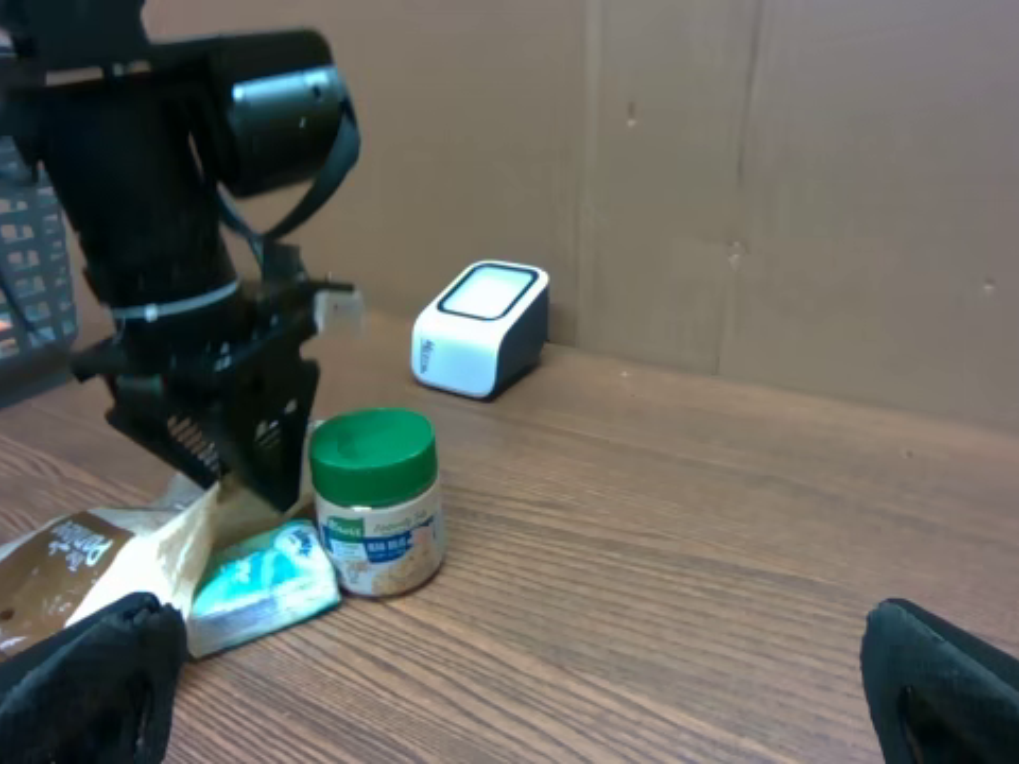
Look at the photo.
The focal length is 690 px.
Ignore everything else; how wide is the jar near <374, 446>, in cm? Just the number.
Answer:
6.2
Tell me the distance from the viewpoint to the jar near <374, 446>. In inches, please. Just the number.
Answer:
14.0
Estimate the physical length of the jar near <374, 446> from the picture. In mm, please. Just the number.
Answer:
101
